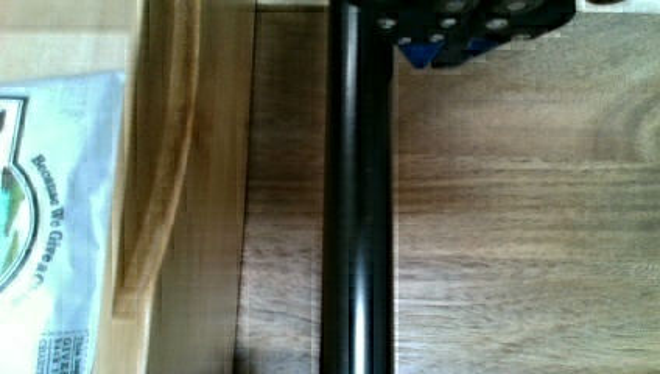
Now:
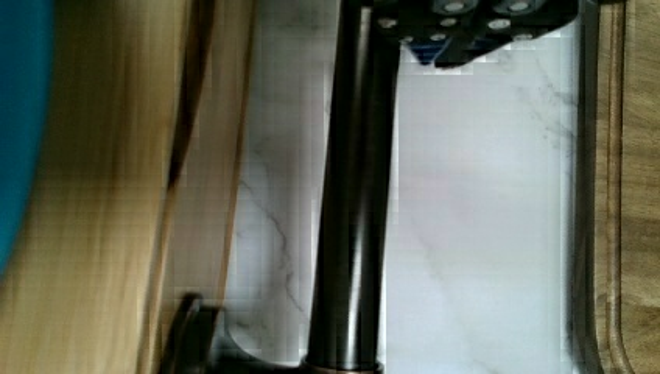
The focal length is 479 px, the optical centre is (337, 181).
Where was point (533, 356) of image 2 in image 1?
out of view
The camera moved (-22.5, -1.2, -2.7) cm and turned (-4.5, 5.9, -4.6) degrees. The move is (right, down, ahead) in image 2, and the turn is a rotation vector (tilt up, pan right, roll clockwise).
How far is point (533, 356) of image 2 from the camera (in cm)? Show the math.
In image 1: out of view, so can't triangulate
Estimated depth ≈ 22.7 cm
